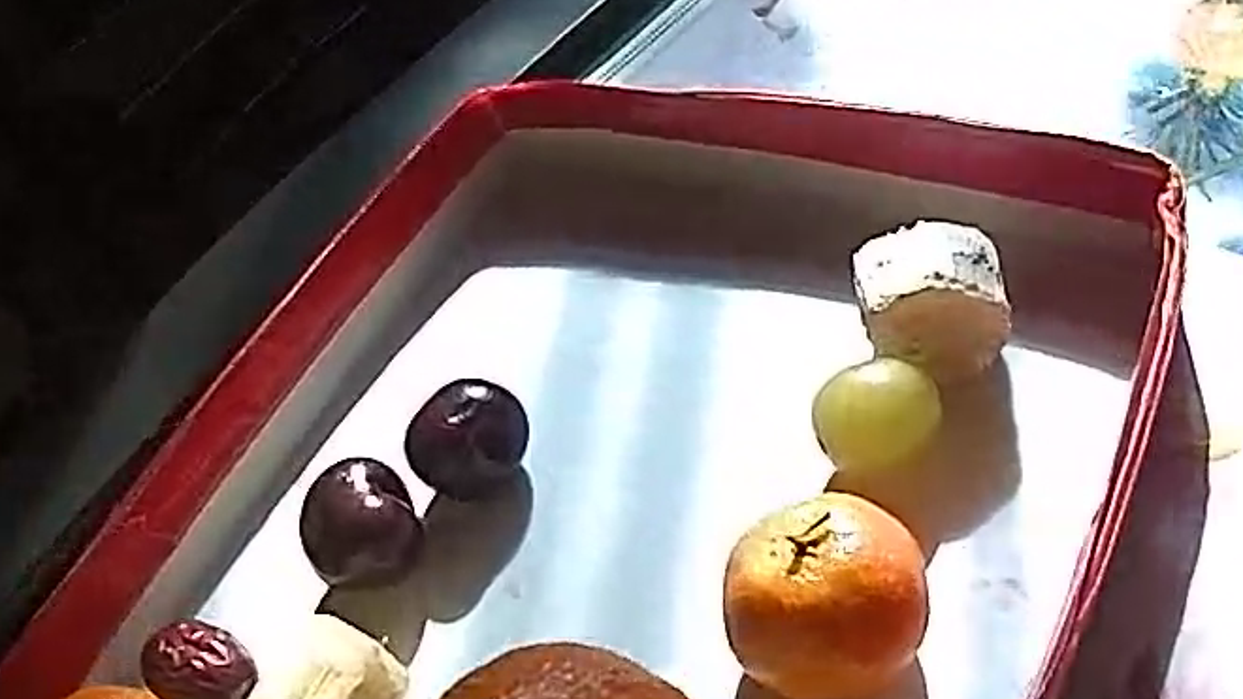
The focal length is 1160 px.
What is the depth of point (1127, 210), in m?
0.223
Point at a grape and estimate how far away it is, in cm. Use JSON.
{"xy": [878, 411], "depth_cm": 21.6}
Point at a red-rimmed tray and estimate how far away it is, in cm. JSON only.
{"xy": [628, 257], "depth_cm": 29.7}
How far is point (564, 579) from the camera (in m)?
0.242
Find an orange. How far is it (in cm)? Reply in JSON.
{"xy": [827, 581], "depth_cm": 18.4}
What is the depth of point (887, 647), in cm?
18.4
